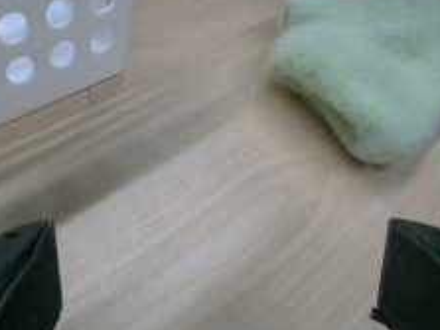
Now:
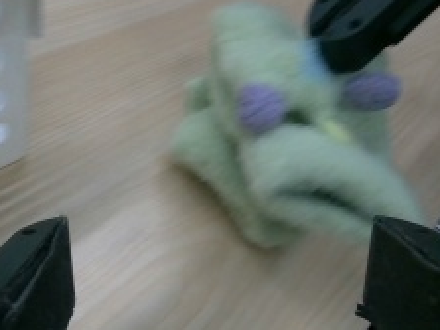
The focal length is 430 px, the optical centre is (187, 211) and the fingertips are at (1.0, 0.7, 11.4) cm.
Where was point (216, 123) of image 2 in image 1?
[316, 40]
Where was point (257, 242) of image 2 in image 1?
[363, 159]
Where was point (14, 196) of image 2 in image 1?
[115, 109]
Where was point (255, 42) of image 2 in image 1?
out of view
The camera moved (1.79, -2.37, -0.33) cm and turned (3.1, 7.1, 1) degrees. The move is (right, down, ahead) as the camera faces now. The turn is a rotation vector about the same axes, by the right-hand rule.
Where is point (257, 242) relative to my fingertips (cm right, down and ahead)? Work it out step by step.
In image 1: (363, 159)
Lens distortion: small
Without the rotation = (363, 159) rotated by (-3.1, -7.1, -1) degrees = (302, 182)
Parallax in y = 182 - 242 = -60 px
Pixels from centre = 182 - 211 = -29 px
Depth = (focal length * move down - pixels from centre * move ahead) / parallax = (430 * (-2.37) - (-29) * (-0.33)) / (-60) = (-1019.1 - 9.57) / (-60) = -1028.67 / (-60) = 17.1 cm
Right of the camera = (x - centre x) * depth / focal length = (257 - 187) * 17.1 / 430 = 2.8 cm
Down from the camera = (y - centre y) * depth / focal length = (242 - 211) * 17.1 / 430 = 1.2 cm
From the fingertips = (right, down, depth) - fingertips = (2.8, 1.2, 17.1) - (1.0, 0.7, 11.4) = (1.8, 0.5, 5.7) cm
If I closed now, would that point be between the fingertips? no
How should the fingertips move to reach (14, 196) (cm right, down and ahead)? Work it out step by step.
In image 1: (115, 109)
Lens distortion: small
Without the rotation = (115, 109) rotated by (-3.1, -7.1, -1) degrees = (58, 132)
Parallax in y = 132 - 196 = -64 px
Pixels from centre = 132 - 211 = -79 px
Depth = (focal length * move down - pixels from centre * move ahead) / parallax = (430 * (-2.37) - (-79) * (-0.33)) / (-64) = (-1019.1 - 26.07) / (-64) = -1045.17 / (-64) = 16.3 cm
Right of the camera = (x - centre x) * depth / focal length = (14 - 187) * 16.3 / 430 = -6.6 cm
Down from the camera = (y - centre y) * depth / focal length = (196 - 211) * 16.3 / 430 = -0.6 cm
From the fingertips = (right, down, depth) - fingertips = (-6.6, -0.6, 16.3) - (1.0, 0.7, 11.4) = (-7.6, -1.3, 4.9) cm
If I closed now, would that point be between the fingertips? no
